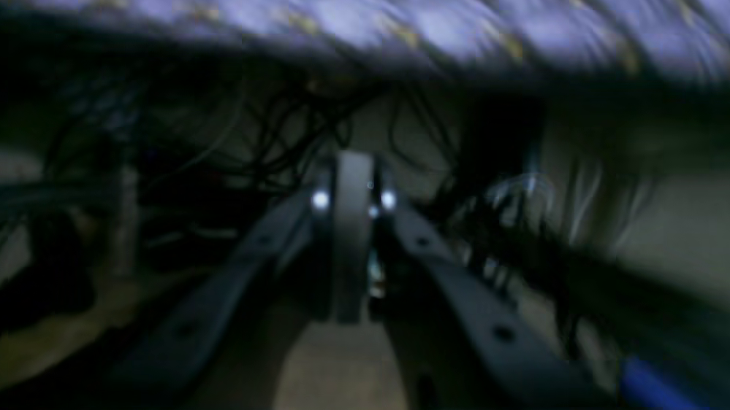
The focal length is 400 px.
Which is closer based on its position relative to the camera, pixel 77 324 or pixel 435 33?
pixel 435 33

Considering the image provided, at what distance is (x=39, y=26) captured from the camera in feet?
0.535

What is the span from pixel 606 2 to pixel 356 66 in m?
0.094

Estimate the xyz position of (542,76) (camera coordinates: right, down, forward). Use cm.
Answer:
(6.9, -5.0, 16.0)

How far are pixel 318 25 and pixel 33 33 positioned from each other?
0.432 ft

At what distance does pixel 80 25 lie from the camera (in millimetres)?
160

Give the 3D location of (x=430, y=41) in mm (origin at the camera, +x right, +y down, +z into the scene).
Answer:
(25, -63, 154)

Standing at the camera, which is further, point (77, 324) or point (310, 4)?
point (77, 324)

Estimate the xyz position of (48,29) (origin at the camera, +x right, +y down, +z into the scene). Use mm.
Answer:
(-138, -77, 164)

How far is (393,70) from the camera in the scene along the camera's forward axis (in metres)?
0.161

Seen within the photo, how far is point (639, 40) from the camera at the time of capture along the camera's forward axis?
150 millimetres

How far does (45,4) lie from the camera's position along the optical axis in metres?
0.159

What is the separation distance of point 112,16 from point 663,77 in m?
0.218

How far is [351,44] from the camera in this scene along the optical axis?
0.155 m

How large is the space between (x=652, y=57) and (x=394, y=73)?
3.70 inches

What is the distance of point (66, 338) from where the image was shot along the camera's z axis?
3.080 ft

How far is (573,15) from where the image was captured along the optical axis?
0.494 feet

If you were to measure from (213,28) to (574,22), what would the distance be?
139 millimetres

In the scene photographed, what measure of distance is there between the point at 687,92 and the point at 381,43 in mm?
120

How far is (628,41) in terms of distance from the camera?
0.150 meters
